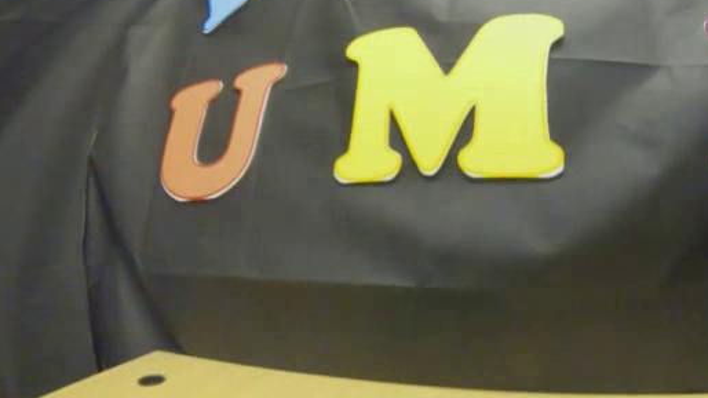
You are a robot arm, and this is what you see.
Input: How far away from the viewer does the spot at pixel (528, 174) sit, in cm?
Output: 57.6 cm.
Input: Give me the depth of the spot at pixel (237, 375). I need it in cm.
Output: 71.8 cm.
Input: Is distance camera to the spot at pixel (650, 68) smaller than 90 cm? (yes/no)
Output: Yes.
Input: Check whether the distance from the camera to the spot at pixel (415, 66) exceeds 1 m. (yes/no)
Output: No.
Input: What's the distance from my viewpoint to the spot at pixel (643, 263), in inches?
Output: 19.1 in.
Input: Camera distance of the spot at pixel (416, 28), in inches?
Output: 28.3 in.
